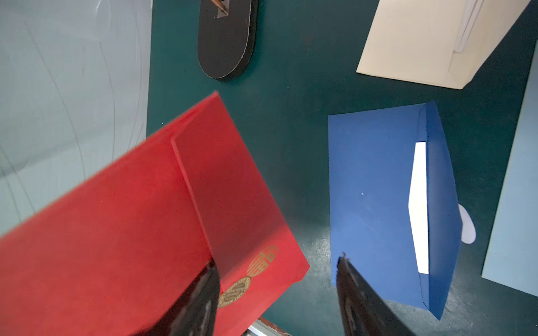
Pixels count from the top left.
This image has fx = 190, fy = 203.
Scanning the photo from top to bottom, do you reach the blue envelope seen at <378, 140> before the red envelope seen at <101, 260>?
yes

Pushing it toward the image centre, which direction does the red envelope seen at <101, 260> go: left or right?
right

If the gripper sweeps from the far left of the camera view to the far right, does it pass the red envelope seen at <101, 260> after or before passing its current position?
before

If this image were projected onto a thin translucent screen, which side of the gold seal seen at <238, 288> would the blue envelope seen at <378, 140> seem to be on, left or right, to someone standing beside the projector?
right

True or false: from the camera, it is false that the gold emblem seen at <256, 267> is left of the blue envelope seen at <378, 140>?
false

A scanner reads this picture one horizontal line at a time, beginning with the top line. Which of the gold emblem or the blue envelope seen at <378, 140> does it reach first?
the blue envelope

